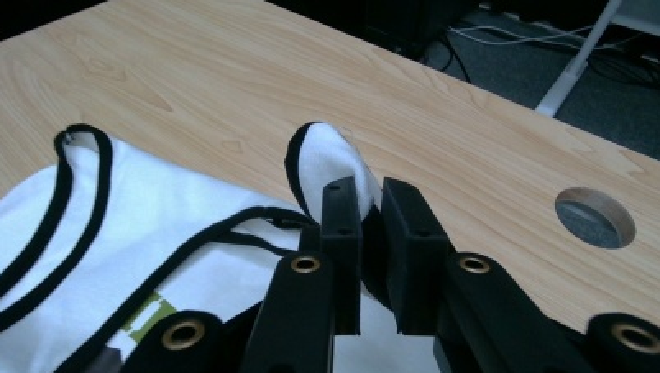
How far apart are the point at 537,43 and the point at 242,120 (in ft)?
6.074

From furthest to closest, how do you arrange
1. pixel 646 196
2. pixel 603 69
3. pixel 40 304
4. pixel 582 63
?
pixel 603 69 > pixel 582 63 > pixel 646 196 > pixel 40 304

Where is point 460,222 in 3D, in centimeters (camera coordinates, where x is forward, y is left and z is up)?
(23.7, -8.7, -2.4)

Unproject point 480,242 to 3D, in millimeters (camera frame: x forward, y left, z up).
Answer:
(227, -96, -36)

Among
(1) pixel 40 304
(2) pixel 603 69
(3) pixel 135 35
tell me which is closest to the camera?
(1) pixel 40 304

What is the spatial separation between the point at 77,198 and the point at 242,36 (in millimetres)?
234

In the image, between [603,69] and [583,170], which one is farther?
[603,69]

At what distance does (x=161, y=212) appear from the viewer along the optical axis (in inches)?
9.04

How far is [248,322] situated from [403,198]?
4.8cm

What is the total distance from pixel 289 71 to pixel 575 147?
0.256 m

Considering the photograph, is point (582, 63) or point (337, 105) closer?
point (337, 105)

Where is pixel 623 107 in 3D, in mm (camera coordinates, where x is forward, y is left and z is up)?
(1388, -1164, 313)

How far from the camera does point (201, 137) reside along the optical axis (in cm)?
28.9

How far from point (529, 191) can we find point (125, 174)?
28.2cm

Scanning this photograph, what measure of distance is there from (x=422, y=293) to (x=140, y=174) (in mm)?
225

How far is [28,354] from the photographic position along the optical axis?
0.172 m

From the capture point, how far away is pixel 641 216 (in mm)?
239

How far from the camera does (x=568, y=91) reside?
1408 millimetres

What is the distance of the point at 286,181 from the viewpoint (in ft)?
0.851

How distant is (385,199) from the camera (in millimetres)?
100

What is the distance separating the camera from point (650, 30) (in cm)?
126.6

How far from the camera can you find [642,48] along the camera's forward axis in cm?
154.9

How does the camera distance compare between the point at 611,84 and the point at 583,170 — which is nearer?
the point at 583,170
